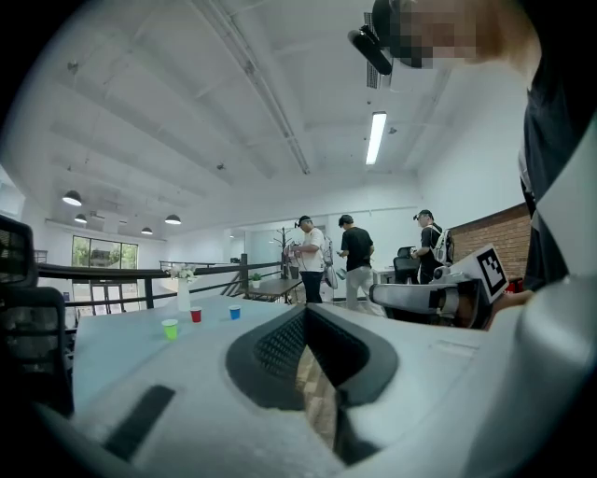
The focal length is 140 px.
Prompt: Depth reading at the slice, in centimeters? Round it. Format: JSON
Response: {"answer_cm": null}

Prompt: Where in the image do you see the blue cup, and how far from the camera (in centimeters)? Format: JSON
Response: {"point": [234, 313], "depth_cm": 71}

